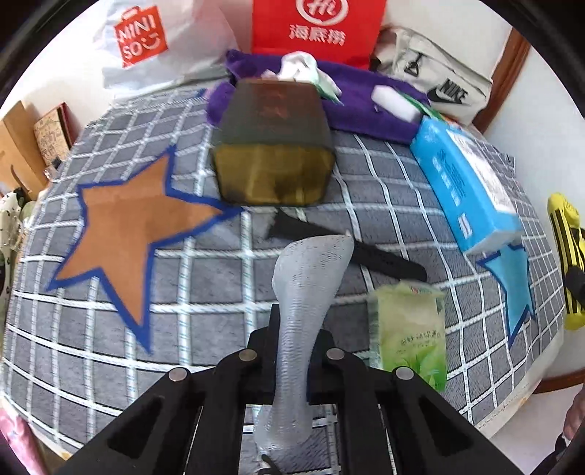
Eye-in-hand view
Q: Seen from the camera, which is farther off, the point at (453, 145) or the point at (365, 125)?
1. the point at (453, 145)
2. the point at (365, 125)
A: 2. the point at (365, 125)
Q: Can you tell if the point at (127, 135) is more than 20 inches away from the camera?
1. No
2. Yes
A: 1. No
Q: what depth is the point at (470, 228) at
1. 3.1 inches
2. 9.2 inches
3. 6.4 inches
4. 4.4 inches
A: 3. 6.4 inches
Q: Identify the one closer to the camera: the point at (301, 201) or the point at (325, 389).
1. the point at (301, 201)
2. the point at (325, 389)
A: 2. the point at (325, 389)
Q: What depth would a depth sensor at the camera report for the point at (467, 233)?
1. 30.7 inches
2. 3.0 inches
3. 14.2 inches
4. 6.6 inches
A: 4. 6.6 inches
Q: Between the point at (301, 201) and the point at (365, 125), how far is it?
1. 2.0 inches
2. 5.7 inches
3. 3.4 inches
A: 2. 5.7 inches
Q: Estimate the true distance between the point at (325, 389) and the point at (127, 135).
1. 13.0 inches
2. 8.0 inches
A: 1. 13.0 inches
